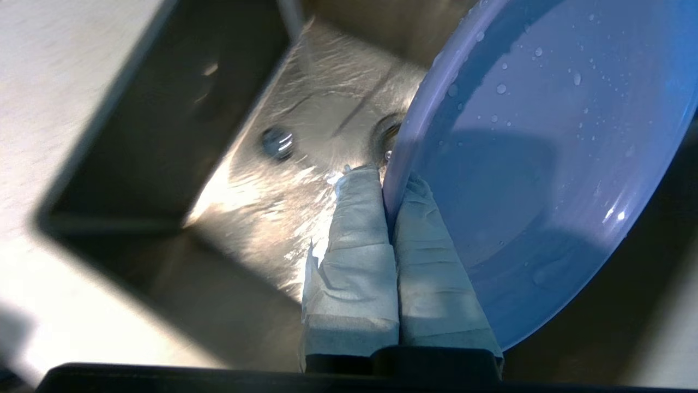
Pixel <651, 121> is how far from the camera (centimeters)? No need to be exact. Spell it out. twenty centimetres
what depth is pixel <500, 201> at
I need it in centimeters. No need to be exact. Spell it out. eighteen centimetres
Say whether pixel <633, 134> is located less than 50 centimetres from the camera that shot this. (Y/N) Y
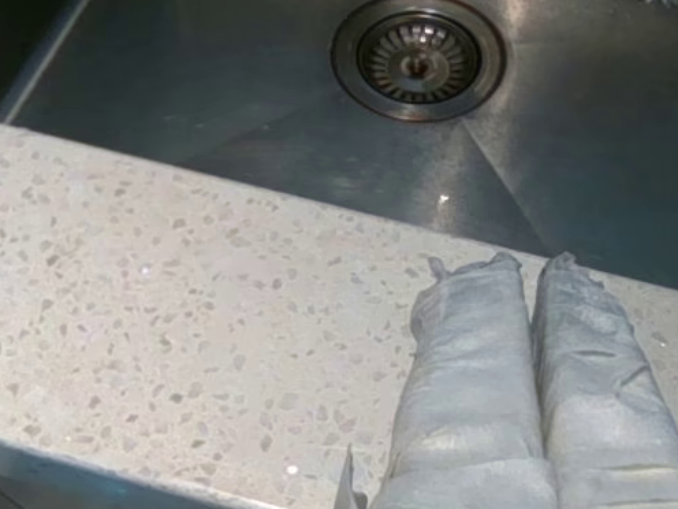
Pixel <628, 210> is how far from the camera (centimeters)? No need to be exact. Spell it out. fifty-five centimetres
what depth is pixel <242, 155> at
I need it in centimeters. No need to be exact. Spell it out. fifty-nine centimetres
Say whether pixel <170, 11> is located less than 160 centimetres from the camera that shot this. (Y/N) Y
